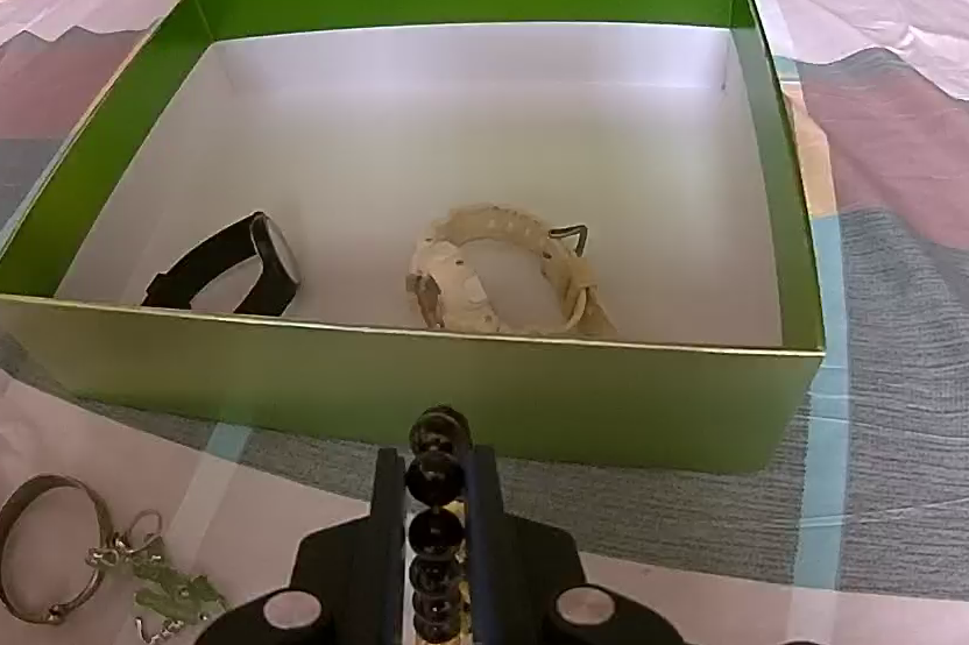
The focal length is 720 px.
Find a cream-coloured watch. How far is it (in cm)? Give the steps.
Position in the image: (452, 300)
Edge pixels: (410, 266), (594, 272)
Apparent size = sqrt((594 - 410)**2 + (272 - 266)**2) = 184 px
Real size ~ 6.4 cm
Depth = focal length * real size / apparent size = 720 * 6.4 / 184 = 25.0 cm
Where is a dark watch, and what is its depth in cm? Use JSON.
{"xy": [252, 238], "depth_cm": 27.4}
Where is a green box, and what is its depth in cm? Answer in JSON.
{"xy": [556, 401], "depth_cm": 19.7}
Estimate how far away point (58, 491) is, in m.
0.25
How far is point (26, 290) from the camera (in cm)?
24.9
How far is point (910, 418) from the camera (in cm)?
21.2
